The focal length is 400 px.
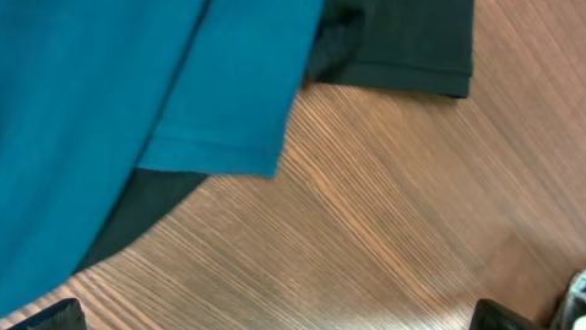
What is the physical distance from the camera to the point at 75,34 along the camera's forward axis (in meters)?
0.177

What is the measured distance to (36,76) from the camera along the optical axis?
6.80 inches

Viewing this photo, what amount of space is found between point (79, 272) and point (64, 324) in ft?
0.468

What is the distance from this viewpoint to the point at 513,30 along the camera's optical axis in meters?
0.313

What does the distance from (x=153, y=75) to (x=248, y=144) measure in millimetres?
60

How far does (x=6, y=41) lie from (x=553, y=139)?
382 mm

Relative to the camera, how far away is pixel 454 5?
0.276 meters

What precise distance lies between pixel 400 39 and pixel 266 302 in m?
0.188

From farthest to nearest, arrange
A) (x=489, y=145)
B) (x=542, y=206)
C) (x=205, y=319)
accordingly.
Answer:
1. (x=542, y=206)
2. (x=489, y=145)
3. (x=205, y=319)

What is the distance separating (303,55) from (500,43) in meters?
0.183

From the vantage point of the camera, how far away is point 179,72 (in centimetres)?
20.5

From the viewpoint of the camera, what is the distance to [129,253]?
217 mm

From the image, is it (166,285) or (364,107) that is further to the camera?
(364,107)

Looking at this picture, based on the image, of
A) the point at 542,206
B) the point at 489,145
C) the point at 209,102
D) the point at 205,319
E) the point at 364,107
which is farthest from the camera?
the point at 542,206

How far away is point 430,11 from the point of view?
27.0 centimetres

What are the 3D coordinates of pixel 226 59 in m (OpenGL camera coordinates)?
(-0.035, 0.055, -0.208)

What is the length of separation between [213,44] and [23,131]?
0.322ft

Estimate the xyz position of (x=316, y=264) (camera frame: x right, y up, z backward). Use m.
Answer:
(0.016, -0.065, -0.261)

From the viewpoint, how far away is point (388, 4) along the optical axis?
259 mm

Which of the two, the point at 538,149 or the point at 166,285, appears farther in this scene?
the point at 538,149

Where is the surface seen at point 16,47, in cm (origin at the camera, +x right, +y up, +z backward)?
(-11.8, 5.0, -16.7)

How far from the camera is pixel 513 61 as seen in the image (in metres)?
0.315

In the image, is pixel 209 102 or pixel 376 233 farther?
pixel 376 233
